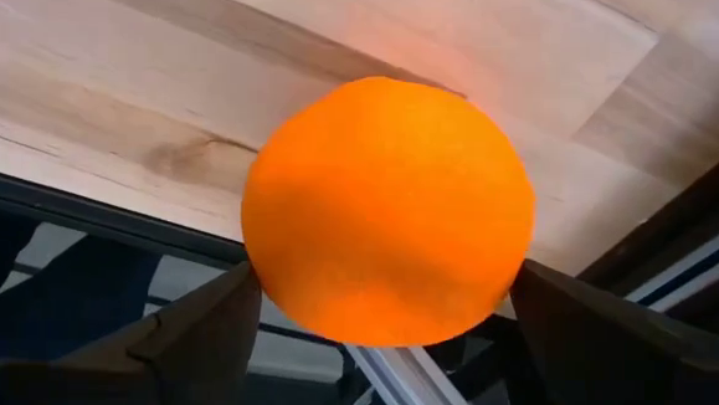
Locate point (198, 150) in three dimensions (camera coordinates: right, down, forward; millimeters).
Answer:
(-53, -17, 132)

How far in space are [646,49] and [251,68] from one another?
10.5cm

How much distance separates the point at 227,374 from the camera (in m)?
0.082

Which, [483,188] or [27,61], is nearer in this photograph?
[483,188]

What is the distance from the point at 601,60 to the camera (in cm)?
10.7

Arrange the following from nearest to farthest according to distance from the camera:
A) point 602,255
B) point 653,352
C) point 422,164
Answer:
point 653,352
point 422,164
point 602,255

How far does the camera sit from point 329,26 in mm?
104

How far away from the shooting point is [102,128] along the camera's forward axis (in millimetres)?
127

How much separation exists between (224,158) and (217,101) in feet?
0.071

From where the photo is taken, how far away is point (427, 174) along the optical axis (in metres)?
0.084

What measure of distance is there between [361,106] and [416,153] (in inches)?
0.60

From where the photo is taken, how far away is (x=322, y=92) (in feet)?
0.385

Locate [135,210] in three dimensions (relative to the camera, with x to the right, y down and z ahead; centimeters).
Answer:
(-8.5, 0.3, 15.1)

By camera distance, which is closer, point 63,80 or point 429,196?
point 429,196

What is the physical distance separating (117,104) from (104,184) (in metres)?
0.037

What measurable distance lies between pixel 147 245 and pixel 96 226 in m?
0.020

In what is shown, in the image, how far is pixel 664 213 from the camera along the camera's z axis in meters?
0.143

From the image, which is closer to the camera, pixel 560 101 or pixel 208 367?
pixel 208 367

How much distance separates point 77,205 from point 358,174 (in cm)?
12.6

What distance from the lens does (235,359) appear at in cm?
8.6

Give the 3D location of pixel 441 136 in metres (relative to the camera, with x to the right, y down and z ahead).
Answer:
(0.017, -0.014, 0.084)

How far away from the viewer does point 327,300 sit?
0.090m

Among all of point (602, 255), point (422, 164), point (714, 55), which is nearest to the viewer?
point (422, 164)
